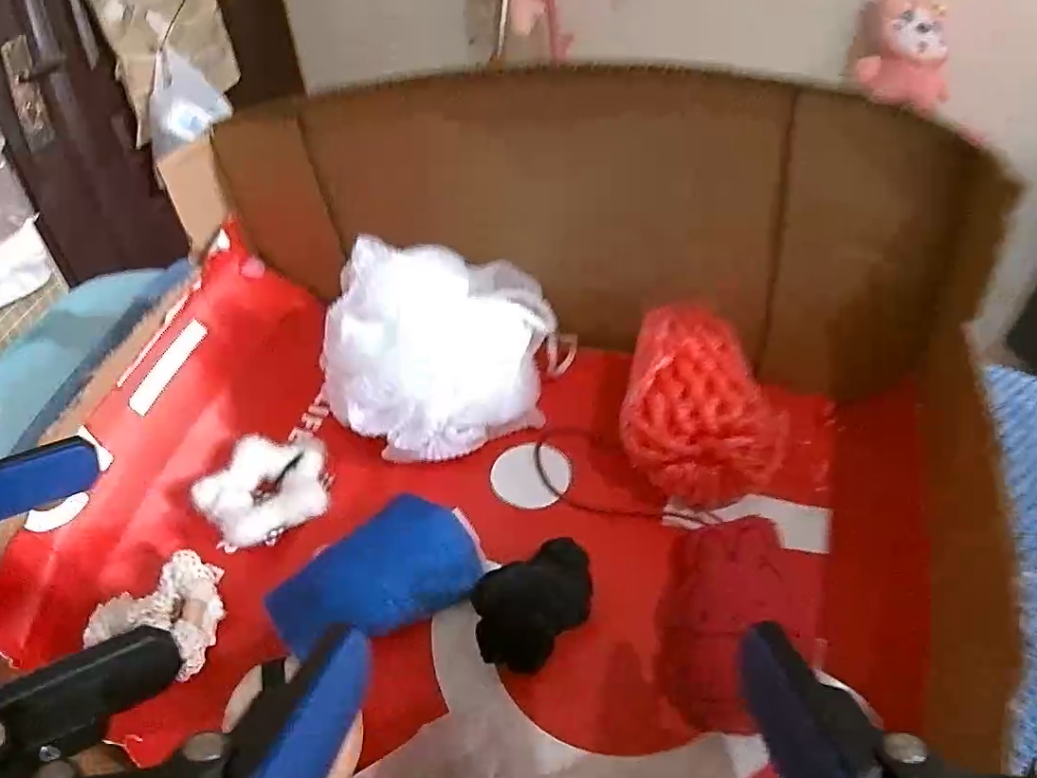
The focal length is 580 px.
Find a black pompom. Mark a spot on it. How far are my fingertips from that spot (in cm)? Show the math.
Where the fingertips would meet: pixel (556, 636), depth ≈ 12.9 cm
Black pompom: pixel (526, 603), depth ≈ 16.7 cm
Forward = object depth - fingertip depth = 16.7 - 12.9 = 3.8 cm
Right of the fingertips ≈ -0.8 cm
Down from the fingertips ≈ 0.1 cm
Total distance = √(forward² + right² + down²) = √(3.8² + (-0.8)² + 0.1²) = 3.9 cm
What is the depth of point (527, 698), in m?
0.18
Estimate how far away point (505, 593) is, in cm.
16.8
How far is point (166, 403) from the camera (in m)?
0.25
